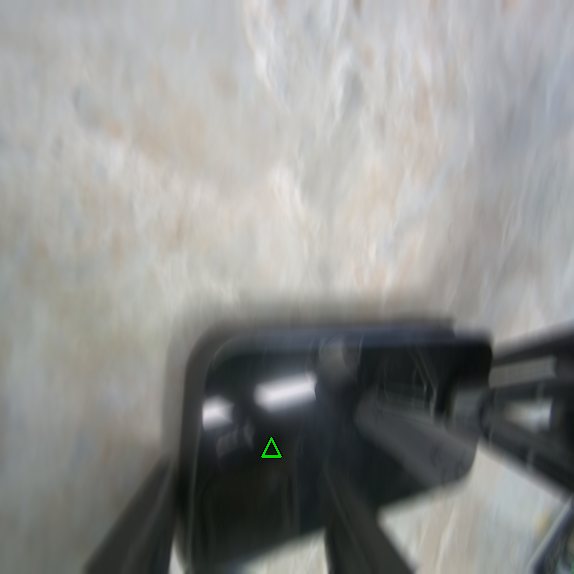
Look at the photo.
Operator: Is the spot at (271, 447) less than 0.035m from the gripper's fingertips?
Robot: yes
